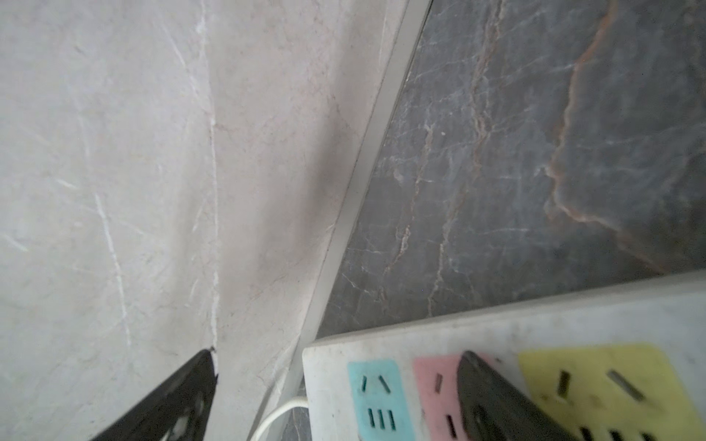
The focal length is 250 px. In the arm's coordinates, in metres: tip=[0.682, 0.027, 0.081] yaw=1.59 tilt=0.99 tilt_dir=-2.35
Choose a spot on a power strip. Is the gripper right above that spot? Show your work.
Power strip: pixel (496, 332)
Spot straight below the gripper: (394, 343)
Error right in the image: about 0.043 m
Error up in the image: about 0.012 m
Image right, in the arm's axes = (cos(yaw), sin(yaw)) = (cos(1.59), sin(1.59)) = (-0.019, 1.000)
Image up, in the arm's axes = (-sin(yaw), cos(yaw)) = (-1.000, -0.019)
Move = error right * image right + error up * image up = 0.043 * (-0.019, 1.000) + 0.012 * (-1.000, -0.019) = (-0.013, 0.043) m
New position = tip + move = (0.682, 0.027) + (-0.013, 0.043) = (0.669, 0.070) m
Distance to move = sqrt((-0.013)^2 + 0.043^2) = 0.045 m
Lined up (within 0.02 m)? 0.045 >= 0.02, so no
